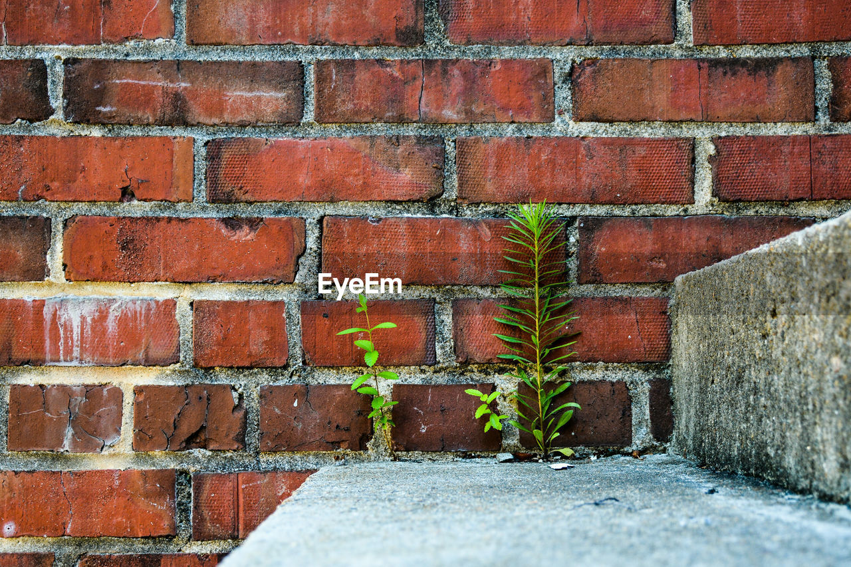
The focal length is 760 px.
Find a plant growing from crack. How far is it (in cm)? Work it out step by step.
Location: (535, 329)
Edges: (535, 203), (540, 451)
Apparent size = sqrt((540 - 535)^2 + (451 - 203)^2) = 248 px
Physical size: about 20.7 cm
Depth = focal length * physical size / apparent size = 760 * 20.7 / 248 = 63.4 cm
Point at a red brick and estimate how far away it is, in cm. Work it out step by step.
Location: (183, 248)
Edges: (64, 250), (304, 248)
Apparent size = sqrt((304 - 64)^2 + (250 - 248)^2) = 240 px
Physical size: about 20.2 cm
Depth = focal length * physical size / apparent size = 760 * 20.2 / 240 = 64.0 cm
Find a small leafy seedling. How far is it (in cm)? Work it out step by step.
Location: (373, 372)
Edges: (361, 294), (391, 454)
Apparent size = sqrt((391 - 361)^2 + (454 - 294)^2) = 163 px
Physical size: about 13.3 cm
Depth = focal length * physical size / apparent size = 760 * 13.3 / 163 = 62.0 cm
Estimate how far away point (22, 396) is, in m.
0.632
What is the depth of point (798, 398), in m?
0.452
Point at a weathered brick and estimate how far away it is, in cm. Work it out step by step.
Location: (419, 248)
Edges: (324, 245), (564, 255)
Apparent size = sqrt((564 - 324)^2 + (255 - 245)^2) = 240 px
Physical size: about 20.2 cm
Depth = focal length * physical size / apparent size = 760 * 20.2 / 240 = 64.0 cm
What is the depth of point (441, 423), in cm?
63.1
